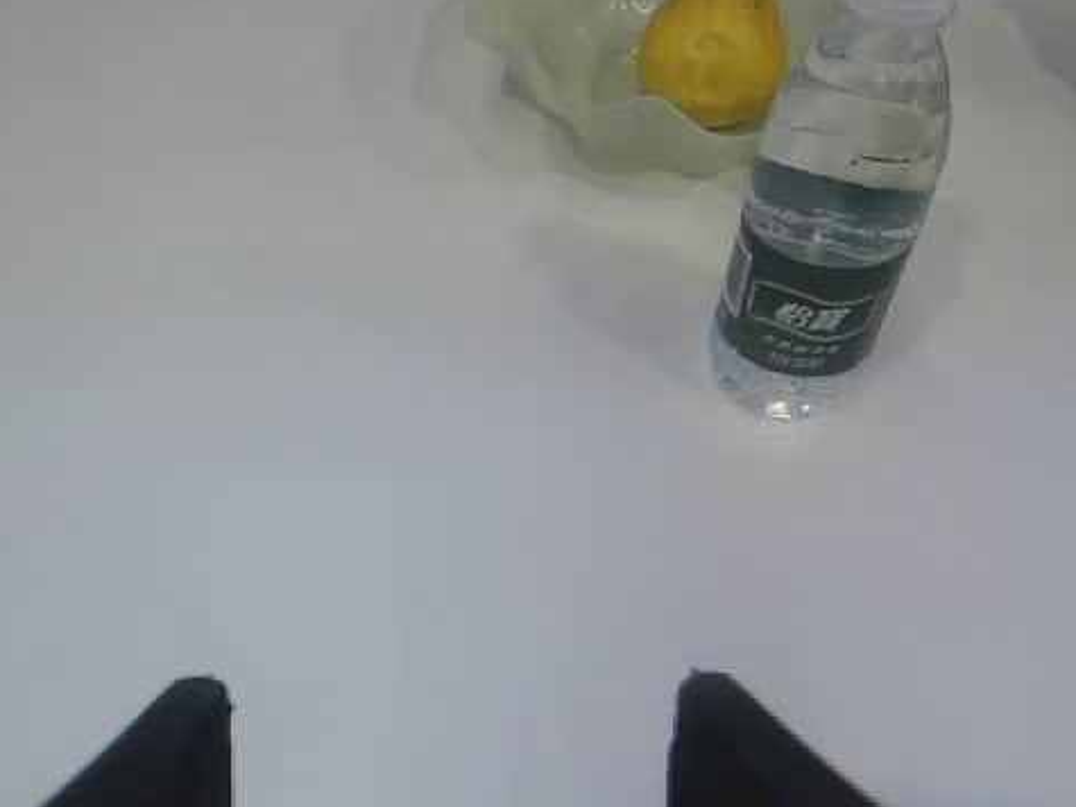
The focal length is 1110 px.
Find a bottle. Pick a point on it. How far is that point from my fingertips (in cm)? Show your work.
Where the fingertips would meet: at (450, 756), depth ≈ 12.0 cm
Bottle: at (859, 125), depth ≈ 33.7 cm
Ahead = object depth - fingertip depth = 33.7 - 12.0 = 21.7 cm
Right of the fingertips ≈ 12.7 cm
Down from the fingertips ≈ -13.3 cm
Straight-line distance = sqrt(ahead^2 + right^2 + down^2) = sqrt(21.7^2 + 12.7^2 + (-13.3)^2) = 28.4 cm
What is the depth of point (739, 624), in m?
0.38
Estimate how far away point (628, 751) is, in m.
0.35
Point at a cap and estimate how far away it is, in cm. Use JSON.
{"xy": [918, 1], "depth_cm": 30.9}
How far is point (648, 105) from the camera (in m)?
0.46
